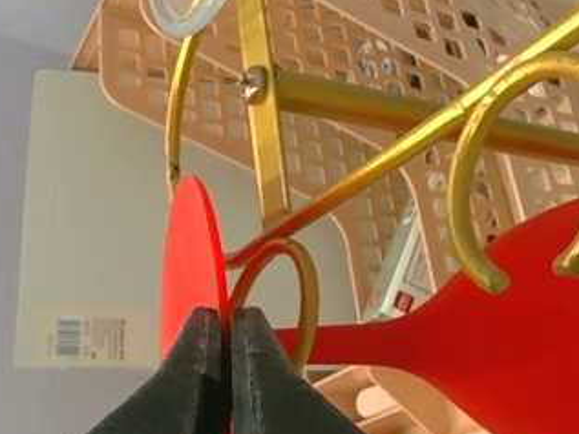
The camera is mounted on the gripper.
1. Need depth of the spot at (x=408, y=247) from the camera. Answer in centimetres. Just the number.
54.4
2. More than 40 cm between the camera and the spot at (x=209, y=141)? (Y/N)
Y
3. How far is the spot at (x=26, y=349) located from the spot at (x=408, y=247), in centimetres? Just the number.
26.7
